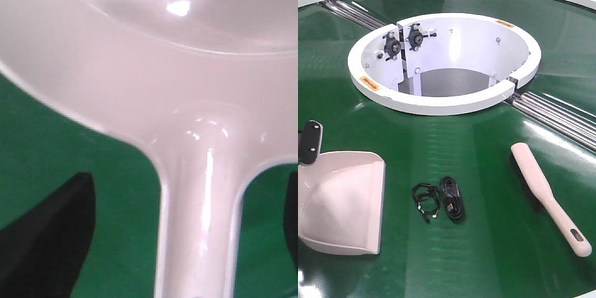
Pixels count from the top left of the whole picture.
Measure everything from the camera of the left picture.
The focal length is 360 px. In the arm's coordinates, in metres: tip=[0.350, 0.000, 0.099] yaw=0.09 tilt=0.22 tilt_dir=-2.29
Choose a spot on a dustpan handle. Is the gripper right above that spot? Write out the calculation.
Dustpan handle: pixel (200, 225)
Where the gripper would land: (196, 184)
Error right in the image ≈ 0.003 m
Error up in the image ≈ -0.014 m
Image right, in the arm's axes = (cos(yaw), sin(yaw)) = (cos(0.09), sin(0.09)) = (0.996, 0.090)
Image up, in the arm's axes = (-sin(yaw), cos(yaw)) = (-0.090, 0.996)
Move = error right × image right + error up × image up = 0.003 × (0.996, 0.090) + (-0.014) × (-0.090, 0.996) = (0.004, -0.014) m
Goal = tip + move = (0.350, 0.000) + (0.004, -0.014) = (0.354, -0.014) m
Distance to move = √(0.004² + (-0.014)²) = 0.015 m
Lined up (within 0.02 m)? 0.015 < 0.02, so yes
